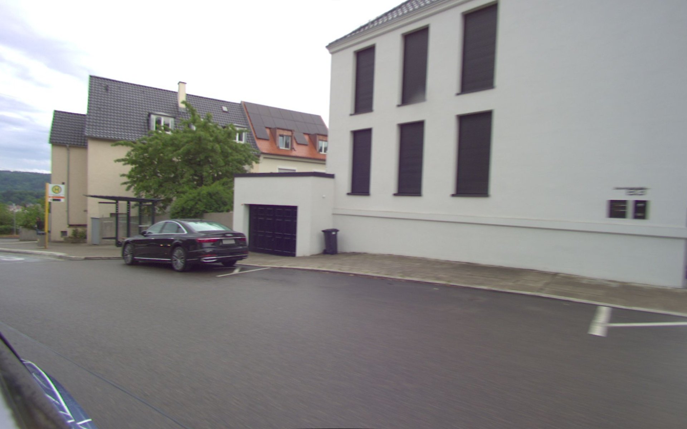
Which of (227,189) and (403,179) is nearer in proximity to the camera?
(403,179)

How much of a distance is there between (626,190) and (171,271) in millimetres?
11516

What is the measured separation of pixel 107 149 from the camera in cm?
2335

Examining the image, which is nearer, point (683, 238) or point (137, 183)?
point (683, 238)

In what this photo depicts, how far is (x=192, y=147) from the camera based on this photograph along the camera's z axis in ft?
59.2

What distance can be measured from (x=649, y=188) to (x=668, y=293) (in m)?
2.12

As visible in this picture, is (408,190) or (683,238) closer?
(683,238)

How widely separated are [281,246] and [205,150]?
8.04 meters

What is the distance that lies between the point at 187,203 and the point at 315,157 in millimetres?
16239

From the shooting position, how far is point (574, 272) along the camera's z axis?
8.39 meters

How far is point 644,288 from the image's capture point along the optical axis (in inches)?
276

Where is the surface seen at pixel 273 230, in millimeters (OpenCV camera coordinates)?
(-2634, 662, 14600)

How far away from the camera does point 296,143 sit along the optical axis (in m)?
32.2

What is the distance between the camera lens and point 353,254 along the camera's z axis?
1300cm

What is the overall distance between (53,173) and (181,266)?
23.2 m

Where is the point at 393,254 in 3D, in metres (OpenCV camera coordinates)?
(1.85, 1.34, 11.97)

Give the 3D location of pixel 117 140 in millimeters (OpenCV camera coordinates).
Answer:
(-14358, -4608, 23240)

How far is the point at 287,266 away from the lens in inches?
420

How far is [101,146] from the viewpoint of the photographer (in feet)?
76.0

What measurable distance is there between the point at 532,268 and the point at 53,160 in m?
31.0

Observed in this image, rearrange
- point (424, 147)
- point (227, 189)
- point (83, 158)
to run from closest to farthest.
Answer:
point (424, 147)
point (227, 189)
point (83, 158)

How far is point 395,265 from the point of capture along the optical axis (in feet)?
32.5

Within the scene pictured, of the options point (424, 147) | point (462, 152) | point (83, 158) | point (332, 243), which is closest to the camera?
point (462, 152)
